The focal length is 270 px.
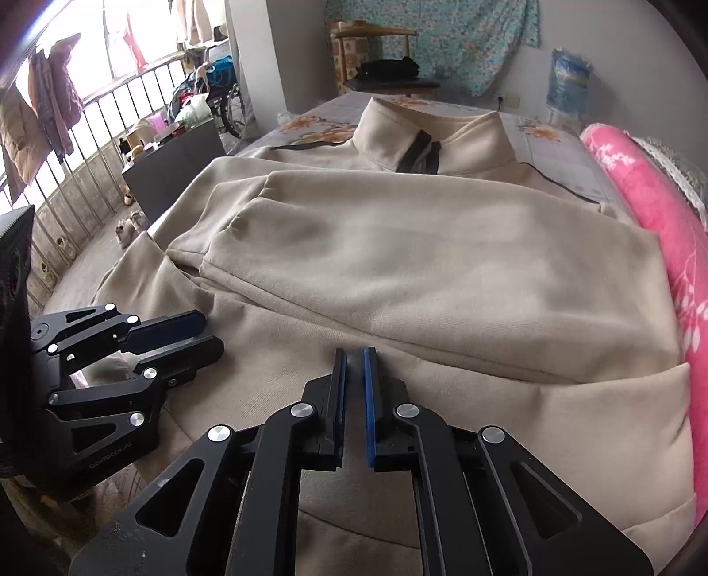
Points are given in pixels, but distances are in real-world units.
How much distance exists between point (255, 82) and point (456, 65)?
122.9 centimetres

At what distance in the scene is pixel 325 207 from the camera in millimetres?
217

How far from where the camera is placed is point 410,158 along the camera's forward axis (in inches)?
9.98

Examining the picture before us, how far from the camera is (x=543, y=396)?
10.4 cm

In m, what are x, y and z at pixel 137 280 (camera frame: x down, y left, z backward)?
(-0.009, 0.198, -0.180)

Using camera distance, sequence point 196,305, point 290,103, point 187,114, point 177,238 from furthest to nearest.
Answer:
point 290,103 → point 187,114 → point 177,238 → point 196,305

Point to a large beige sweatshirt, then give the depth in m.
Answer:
(443,266), 0.163 m

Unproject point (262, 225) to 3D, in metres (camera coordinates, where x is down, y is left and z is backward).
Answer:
(-0.050, 0.076, -0.196)

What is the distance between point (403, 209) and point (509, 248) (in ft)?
0.279

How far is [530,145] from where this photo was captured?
1.054ft

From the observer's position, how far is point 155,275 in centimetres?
17.5

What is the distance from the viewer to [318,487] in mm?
95

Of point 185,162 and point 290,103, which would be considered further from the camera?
point 290,103

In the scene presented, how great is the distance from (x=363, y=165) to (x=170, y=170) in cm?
130.1

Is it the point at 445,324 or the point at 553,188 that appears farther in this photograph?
the point at 553,188

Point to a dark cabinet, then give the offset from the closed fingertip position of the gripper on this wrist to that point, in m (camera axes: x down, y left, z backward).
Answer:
[177, 169], offset (-0.650, 0.926, -0.912)

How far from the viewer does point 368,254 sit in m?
0.177

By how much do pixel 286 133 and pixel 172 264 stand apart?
1.056 feet

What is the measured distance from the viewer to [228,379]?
5.06 inches

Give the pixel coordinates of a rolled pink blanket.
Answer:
(655, 200)
